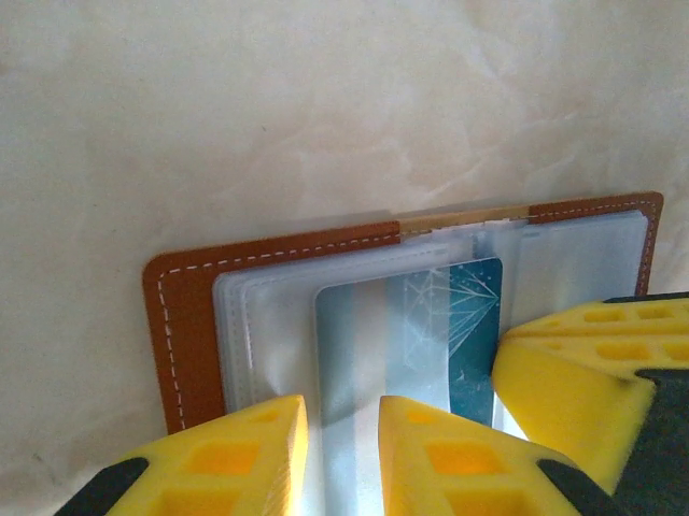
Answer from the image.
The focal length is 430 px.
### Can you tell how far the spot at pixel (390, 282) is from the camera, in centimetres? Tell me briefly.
In camera coordinates, the spot at pixel (390, 282) has a depth of 10.0 cm.

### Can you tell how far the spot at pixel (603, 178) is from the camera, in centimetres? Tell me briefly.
In camera coordinates, the spot at pixel (603, 178) has a depth of 13.6 cm.

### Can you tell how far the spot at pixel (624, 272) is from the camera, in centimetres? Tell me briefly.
In camera coordinates, the spot at pixel (624, 272) has a depth of 13.9 cm.

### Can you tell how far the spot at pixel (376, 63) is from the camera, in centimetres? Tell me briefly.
In camera coordinates, the spot at pixel (376, 63) has a depth of 9.4 cm.

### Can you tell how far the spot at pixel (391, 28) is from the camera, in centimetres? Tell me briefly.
In camera coordinates, the spot at pixel (391, 28) has a depth of 9.3 cm.

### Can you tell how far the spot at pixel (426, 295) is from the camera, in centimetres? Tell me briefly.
In camera coordinates, the spot at pixel (426, 295) has a depth of 10.6 cm.

